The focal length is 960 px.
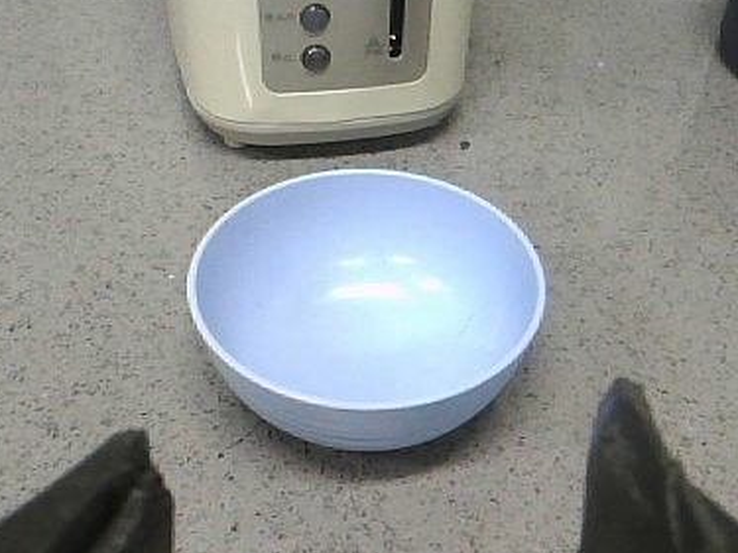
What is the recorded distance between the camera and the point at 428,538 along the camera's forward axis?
0.339 meters

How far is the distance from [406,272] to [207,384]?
96 millimetres

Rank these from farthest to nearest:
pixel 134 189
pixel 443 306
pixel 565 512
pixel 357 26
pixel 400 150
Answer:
pixel 400 150
pixel 134 189
pixel 357 26
pixel 443 306
pixel 565 512

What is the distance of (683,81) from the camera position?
0.579 meters

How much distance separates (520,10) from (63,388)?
405 millimetres

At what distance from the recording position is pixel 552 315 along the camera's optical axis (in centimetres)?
42.5

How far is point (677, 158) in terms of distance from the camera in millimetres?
519

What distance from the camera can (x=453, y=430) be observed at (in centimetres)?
37.6

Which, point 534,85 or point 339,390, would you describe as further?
point 534,85

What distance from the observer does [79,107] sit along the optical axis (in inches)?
21.35

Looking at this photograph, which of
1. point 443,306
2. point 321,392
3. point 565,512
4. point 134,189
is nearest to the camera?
point 565,512

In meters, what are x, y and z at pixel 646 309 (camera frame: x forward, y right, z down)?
(0.428, 0.124, 0.015)

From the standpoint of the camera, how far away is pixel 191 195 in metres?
0.485

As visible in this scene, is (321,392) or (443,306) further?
(443,306)

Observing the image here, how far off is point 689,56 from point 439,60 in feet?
0.668

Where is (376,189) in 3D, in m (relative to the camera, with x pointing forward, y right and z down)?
(0.410, 0.003, -0.037)

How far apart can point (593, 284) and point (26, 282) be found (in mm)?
255

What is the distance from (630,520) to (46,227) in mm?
408

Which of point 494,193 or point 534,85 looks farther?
point 534,85

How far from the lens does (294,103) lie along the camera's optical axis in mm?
479

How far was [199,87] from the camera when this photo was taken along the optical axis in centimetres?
49.1

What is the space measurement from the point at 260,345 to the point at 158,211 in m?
0.121

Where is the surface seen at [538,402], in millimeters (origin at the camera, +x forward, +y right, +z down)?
(388, 69, 51)
